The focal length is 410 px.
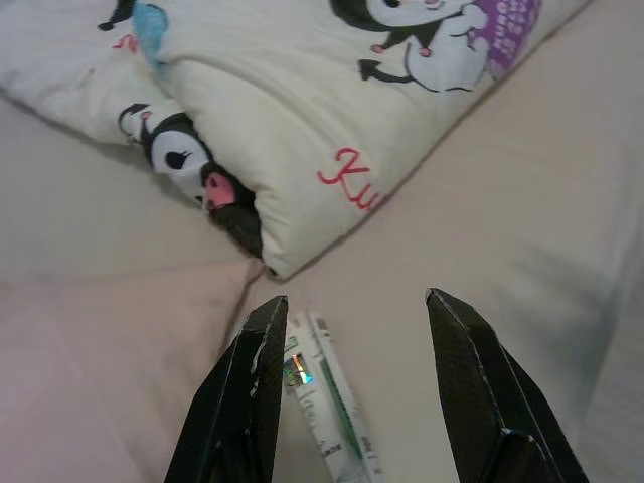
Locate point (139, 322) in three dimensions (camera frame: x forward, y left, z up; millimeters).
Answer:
(280, 126, -56)

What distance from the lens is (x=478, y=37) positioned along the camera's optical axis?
37.1cm

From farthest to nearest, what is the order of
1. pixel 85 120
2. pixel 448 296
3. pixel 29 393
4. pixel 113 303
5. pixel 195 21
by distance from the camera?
1. pixel 85 120
2. pixel 195 21
3. pixel 113 303
4. pixel 29 393
5. pixel 448 296

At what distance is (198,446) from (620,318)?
35.0 cm

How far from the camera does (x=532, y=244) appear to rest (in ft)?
1.147

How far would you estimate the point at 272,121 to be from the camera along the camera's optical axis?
343mm

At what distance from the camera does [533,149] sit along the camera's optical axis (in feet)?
1.309

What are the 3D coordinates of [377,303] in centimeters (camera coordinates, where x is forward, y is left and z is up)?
(34.7, -4.5, -5.3)

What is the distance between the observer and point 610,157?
378mm

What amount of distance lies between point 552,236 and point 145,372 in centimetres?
33.3

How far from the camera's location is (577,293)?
12.76 inches

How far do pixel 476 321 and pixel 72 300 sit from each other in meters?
0.277

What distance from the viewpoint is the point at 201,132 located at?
0.364m

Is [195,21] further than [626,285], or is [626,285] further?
[195,21]

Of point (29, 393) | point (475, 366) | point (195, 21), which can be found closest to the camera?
point (475, 366)

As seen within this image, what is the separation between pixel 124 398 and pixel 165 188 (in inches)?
10.51

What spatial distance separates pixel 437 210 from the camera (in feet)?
1.261

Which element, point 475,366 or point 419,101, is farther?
point 419,101

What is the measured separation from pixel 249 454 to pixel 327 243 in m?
0.299

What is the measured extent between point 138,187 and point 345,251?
0.260m

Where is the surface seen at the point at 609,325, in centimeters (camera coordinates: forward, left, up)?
(31.2, -21.7, -6.5)

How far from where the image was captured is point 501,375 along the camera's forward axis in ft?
0.251

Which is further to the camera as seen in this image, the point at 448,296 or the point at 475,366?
the point at 448,296
